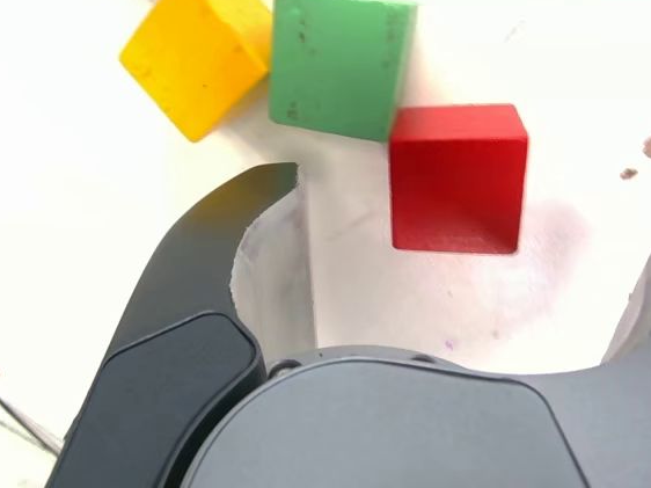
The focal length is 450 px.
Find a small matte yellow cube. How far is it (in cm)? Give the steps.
Location: (197, 53)
Edge pixels: (159, 0), (248, 91)
Span in pixels = √((248 - 159)² + (91 - 0)²) = 127 px
Real span ≈ 3.9 cm
Depth = focal length × real span / span in pixels = 450 × 3.9 / 127 = 13.8 cm
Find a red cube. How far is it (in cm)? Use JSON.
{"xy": [458, 157], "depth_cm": 13.5}
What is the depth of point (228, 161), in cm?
20.7
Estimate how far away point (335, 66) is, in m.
0.135
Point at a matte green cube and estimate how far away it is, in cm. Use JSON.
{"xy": [342, 44], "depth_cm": 13.2}
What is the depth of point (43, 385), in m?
0.342
